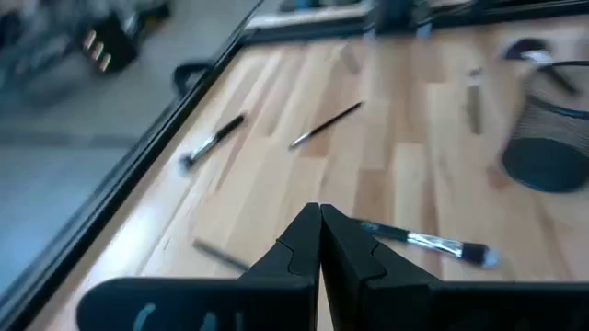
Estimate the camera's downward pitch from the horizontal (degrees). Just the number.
43
